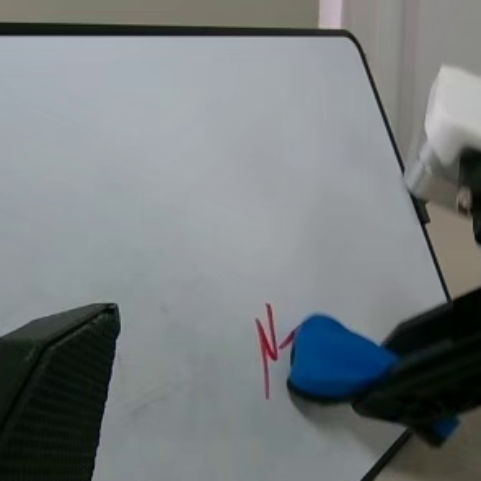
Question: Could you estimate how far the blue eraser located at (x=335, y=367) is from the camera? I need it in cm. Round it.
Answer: It's about 24 cm away.

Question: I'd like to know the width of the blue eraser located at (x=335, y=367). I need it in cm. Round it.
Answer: Somewhere near 3 cm.

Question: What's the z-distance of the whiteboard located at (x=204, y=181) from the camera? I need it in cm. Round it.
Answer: I'd estimate 25 cm.

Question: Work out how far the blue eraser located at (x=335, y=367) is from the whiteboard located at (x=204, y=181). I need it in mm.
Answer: My estimate is 87 mm.

